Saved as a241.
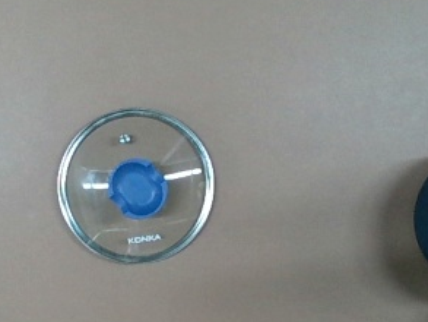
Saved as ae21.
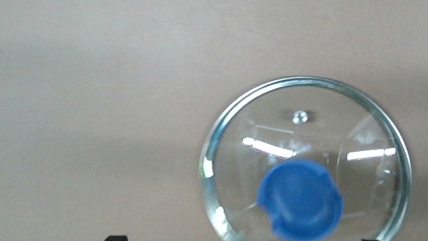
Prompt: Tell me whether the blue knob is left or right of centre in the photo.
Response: right

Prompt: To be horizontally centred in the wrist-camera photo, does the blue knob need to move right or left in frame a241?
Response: right

